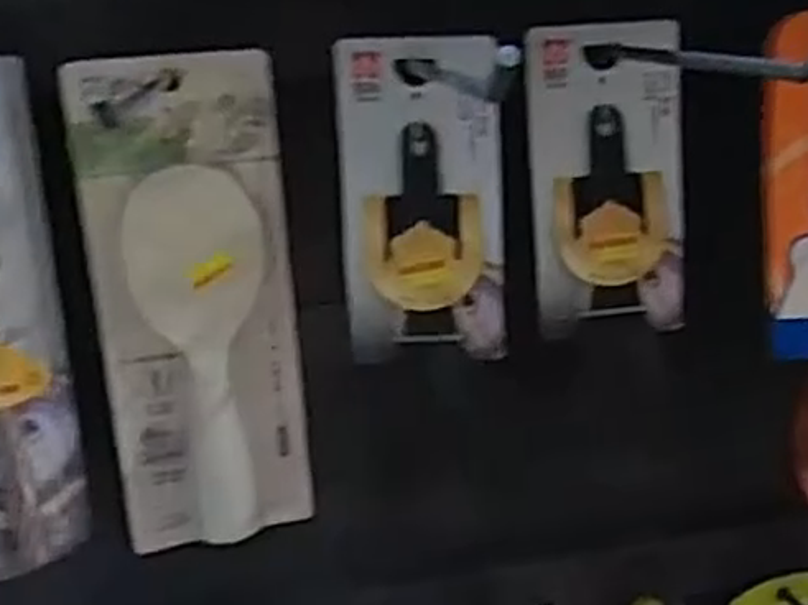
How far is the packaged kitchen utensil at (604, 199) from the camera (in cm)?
55.1
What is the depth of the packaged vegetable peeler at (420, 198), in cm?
52.8
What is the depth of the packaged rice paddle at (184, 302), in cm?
56.1
